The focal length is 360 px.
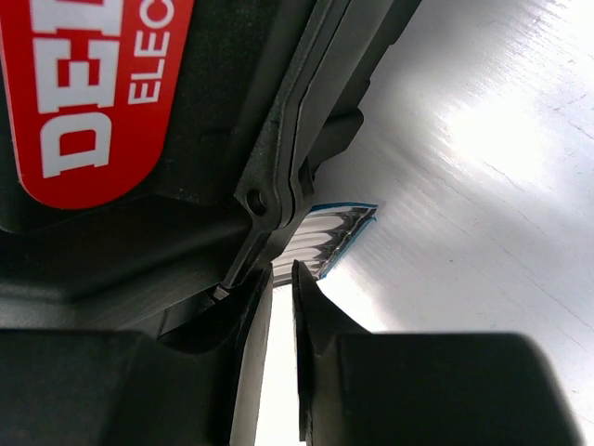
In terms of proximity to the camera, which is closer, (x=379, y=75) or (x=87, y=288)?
(x=87, y=288)

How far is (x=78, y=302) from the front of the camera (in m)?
0.068

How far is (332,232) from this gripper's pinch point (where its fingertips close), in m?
0.055

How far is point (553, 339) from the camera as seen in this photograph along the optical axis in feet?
0.533

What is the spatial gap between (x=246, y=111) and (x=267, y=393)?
11.92 inches

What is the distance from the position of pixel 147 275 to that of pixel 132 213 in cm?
1.5

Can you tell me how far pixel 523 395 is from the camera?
0.100ft

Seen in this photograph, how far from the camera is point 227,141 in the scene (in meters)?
0.084

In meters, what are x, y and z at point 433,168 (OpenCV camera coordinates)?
(0.063, -0.027, 0.166)

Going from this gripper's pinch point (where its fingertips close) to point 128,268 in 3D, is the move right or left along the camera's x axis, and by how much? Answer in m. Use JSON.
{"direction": "left", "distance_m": 0.029}

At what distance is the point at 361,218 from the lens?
19.3 centimetres

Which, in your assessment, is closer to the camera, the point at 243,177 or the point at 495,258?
the point at 243,177

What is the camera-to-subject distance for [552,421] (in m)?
0.030

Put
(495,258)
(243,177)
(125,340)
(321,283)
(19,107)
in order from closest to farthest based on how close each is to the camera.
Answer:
(125,340) < (19,107) < (243,177) < (495,258) < (321,283)

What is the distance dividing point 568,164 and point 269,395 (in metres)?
0.287

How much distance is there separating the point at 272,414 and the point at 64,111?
338 mm

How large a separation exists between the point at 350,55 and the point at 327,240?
0.411 feet

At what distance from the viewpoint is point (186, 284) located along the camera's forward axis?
0.306 feet

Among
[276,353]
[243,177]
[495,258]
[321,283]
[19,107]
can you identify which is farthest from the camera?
[276,353]

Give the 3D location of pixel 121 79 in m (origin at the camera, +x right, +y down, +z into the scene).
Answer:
(-0.031, -0.026, 0.063)

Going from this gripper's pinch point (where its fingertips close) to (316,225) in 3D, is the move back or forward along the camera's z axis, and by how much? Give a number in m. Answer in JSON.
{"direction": "forward", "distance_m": 0.034}

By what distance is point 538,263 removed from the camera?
0.155 meters

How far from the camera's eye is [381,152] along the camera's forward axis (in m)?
0.178

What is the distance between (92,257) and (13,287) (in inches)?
0.53

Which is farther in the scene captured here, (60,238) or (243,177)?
(243,177)

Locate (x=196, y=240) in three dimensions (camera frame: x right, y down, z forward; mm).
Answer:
(-24, 3, 87)

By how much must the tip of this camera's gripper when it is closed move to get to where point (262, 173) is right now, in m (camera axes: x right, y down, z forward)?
(-0.002, -0.030, -0.059)
